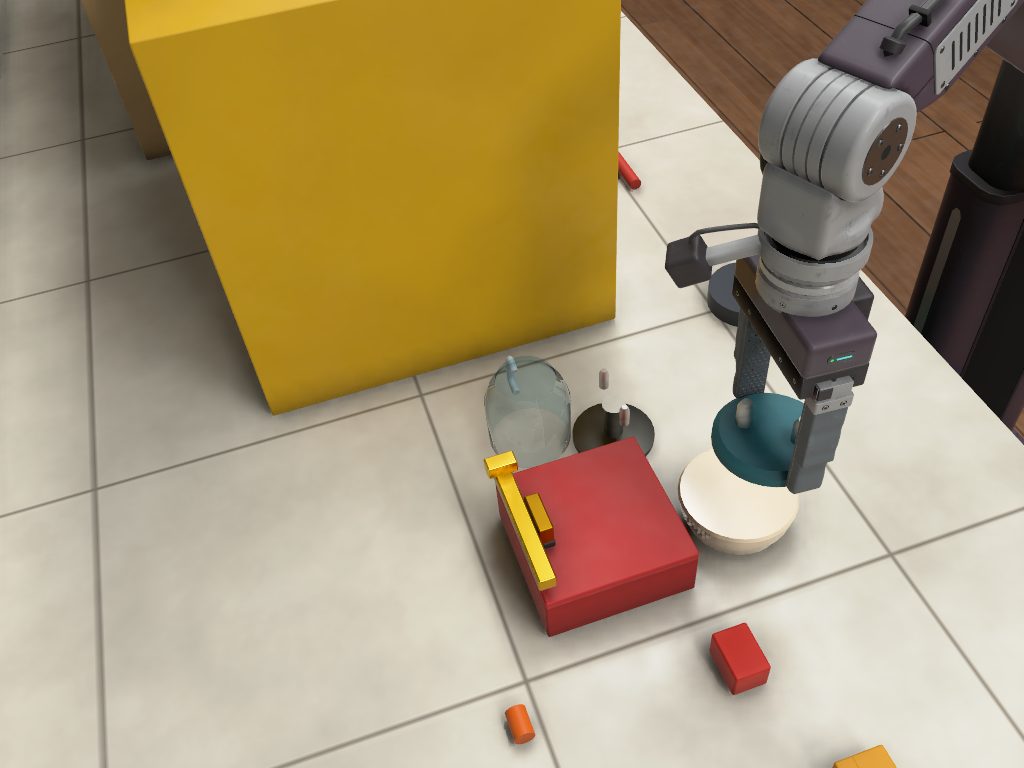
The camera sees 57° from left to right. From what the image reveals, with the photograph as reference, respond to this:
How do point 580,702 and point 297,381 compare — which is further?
point 297,381

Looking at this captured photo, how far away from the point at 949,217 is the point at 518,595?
83.6 cm

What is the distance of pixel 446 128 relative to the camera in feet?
2.781

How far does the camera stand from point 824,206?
0.539 m

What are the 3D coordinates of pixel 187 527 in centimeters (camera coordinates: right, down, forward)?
(-31.9, 14.1, 93.3)

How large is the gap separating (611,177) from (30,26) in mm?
1309

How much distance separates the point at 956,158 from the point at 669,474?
2.171 feet

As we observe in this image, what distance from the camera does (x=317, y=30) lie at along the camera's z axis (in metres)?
0.749

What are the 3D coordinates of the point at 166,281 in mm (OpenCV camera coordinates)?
(-435, -129, 1193)

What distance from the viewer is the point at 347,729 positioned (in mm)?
783

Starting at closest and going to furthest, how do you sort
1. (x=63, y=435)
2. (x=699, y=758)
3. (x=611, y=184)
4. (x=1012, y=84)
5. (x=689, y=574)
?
(x=699, y=758), (x=689, y=574), (x=611, y=184), (x=63, y=435), (x=1012, y=84)

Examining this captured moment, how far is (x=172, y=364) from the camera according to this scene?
1091mm

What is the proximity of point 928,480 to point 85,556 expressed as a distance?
0.817 m

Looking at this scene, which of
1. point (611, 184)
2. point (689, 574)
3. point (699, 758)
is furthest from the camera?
point (611, 184)

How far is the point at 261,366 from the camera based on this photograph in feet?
3.185

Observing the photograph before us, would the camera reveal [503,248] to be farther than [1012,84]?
No

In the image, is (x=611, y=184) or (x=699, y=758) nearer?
(x=699, y=758)

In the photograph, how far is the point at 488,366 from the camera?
3.460 ft

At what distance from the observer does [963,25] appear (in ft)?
1.713

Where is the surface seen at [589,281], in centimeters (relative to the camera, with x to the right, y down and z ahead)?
(8.5, -11.2, 103.7)

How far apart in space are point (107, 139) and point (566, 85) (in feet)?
2.891

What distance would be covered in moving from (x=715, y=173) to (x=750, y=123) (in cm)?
181.4

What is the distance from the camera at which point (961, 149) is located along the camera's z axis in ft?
9.109
